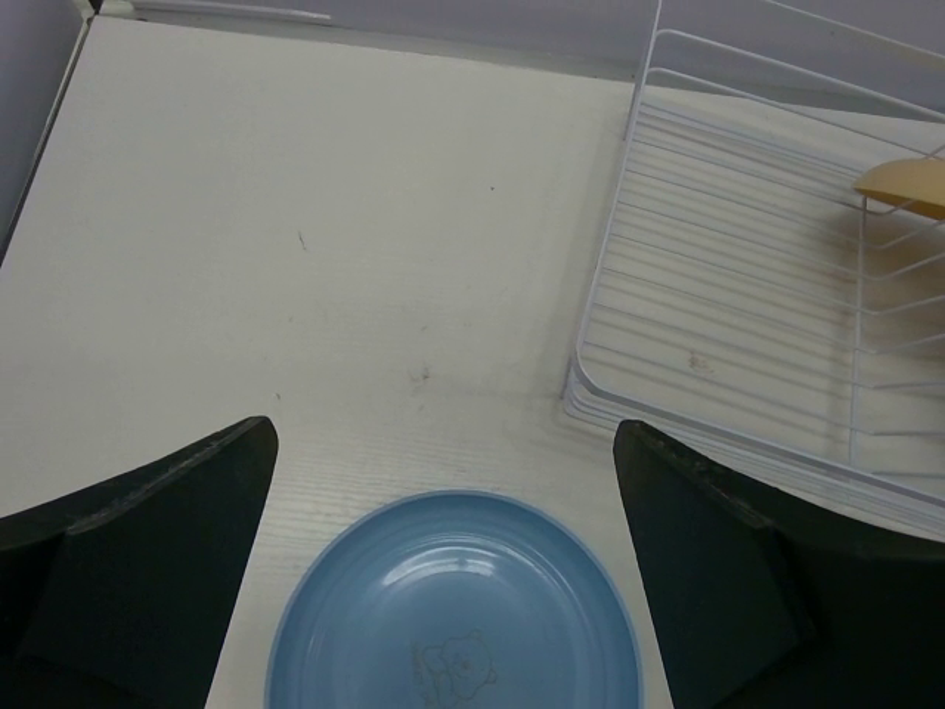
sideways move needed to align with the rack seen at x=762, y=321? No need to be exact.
right: 22cm
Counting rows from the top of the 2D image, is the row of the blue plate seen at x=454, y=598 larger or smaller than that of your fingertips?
larger
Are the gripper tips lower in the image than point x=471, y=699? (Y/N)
N
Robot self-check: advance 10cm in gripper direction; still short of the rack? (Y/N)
Y
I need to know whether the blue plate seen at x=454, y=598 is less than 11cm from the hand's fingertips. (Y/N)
N
